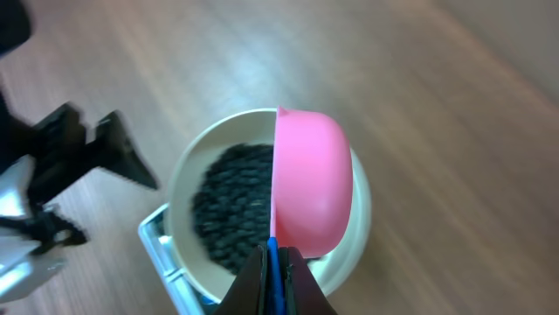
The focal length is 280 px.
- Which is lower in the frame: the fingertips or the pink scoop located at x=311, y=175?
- the fingertips
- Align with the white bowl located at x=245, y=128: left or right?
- left
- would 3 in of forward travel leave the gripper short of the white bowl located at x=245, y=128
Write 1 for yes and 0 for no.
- 1
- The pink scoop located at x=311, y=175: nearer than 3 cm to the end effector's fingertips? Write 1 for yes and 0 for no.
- 0
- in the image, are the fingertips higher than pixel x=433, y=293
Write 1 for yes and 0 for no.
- 1
